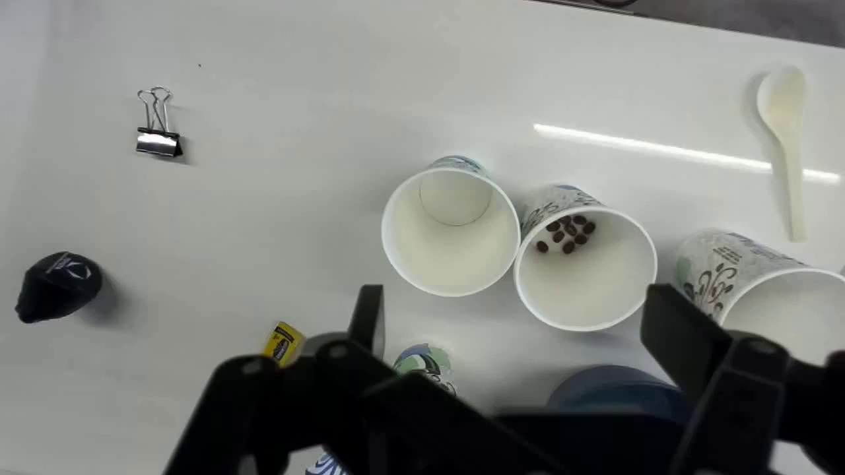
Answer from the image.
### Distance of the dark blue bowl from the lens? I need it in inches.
18.3 inches

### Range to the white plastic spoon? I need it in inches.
14.1 inches

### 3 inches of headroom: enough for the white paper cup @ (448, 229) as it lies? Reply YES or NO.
NO

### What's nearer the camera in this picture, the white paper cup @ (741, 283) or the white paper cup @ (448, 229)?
the white paper cup @ (741, 283)

